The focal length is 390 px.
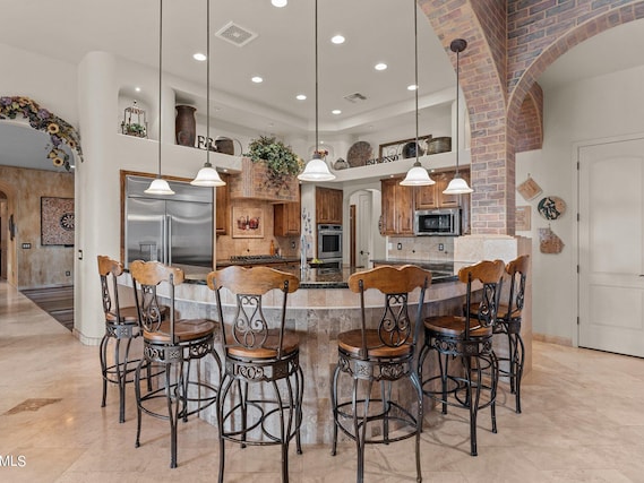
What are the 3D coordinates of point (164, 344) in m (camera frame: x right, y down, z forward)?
(-0.91, 0.59, 2.19)

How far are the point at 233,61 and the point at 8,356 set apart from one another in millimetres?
4105

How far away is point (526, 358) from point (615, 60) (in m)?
3.21

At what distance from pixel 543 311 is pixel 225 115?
534cm

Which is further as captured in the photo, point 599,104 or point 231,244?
point 231,244

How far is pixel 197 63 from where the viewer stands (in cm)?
461

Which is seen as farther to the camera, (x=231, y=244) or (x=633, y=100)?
(x=231, y=244)

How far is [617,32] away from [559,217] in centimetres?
198

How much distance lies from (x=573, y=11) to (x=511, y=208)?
62.7 inches

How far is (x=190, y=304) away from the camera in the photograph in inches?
109

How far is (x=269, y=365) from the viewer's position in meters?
1.94

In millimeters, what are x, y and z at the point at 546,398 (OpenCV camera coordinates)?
(1781, 1253, 3143)

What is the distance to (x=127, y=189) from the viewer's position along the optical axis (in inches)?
177

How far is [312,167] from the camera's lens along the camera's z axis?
9.00 ft

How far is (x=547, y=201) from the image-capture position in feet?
15.7

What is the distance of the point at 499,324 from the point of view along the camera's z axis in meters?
2.82

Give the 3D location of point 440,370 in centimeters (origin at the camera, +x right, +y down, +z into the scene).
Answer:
(84, 92, 278)

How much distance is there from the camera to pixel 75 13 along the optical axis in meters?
3.53

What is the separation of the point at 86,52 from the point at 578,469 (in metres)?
5.78

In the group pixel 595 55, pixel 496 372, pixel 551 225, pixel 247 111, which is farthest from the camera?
pixel 247 111

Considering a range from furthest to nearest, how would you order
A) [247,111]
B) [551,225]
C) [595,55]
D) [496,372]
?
[247,111]
[551,225]
[595,55]
[496,372]

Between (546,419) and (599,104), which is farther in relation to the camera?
(599,104)

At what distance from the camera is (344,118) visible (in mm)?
6740
